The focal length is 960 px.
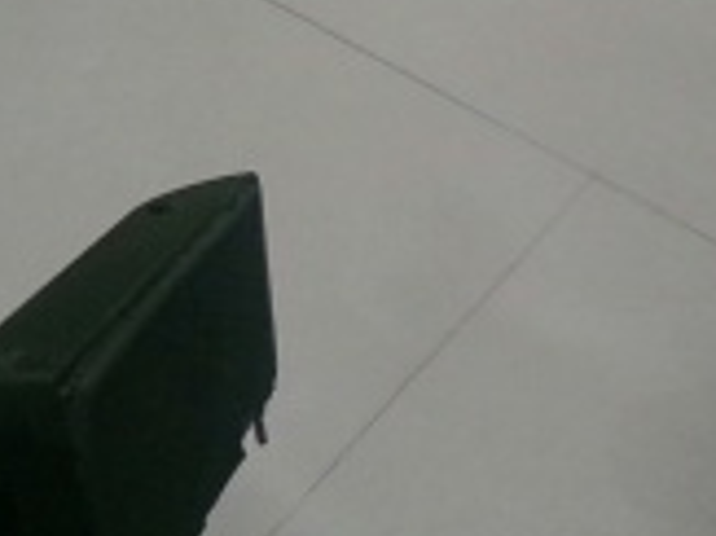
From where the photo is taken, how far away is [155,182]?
199mm

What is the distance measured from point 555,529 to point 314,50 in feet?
0.38

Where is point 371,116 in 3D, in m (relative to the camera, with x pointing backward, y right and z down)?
(-0.190, 0.003, -0.030)

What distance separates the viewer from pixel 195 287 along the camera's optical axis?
85mm

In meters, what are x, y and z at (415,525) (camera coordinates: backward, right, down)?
(-0.145, 0.009, 0.037)

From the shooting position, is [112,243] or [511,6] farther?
[511,6]

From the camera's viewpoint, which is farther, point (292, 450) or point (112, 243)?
point (292, 450)

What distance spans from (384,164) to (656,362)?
0.216 feet

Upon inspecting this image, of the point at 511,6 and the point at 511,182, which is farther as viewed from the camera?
the point at 511,6

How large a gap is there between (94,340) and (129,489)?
1.2 cm

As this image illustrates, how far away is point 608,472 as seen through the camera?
13.8 cm

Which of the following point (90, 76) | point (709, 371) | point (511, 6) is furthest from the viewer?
point (90, 76)

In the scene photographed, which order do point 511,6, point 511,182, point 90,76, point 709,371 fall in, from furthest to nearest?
point 90,76 > point 511,6 > point 511,182 > point 709,371

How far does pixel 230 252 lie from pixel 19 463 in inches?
1.06

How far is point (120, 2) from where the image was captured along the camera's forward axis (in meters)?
0.23

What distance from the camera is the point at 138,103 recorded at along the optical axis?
21.3cm

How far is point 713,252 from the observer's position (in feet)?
0.49

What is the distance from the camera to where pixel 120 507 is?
75 mm

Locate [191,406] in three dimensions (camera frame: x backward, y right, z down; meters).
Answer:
(-0.085, -0.013, 0.011)

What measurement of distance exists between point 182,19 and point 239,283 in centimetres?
14.6

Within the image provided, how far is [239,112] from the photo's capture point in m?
0.20

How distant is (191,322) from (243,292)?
0.01m

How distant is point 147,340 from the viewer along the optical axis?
0.08 meters
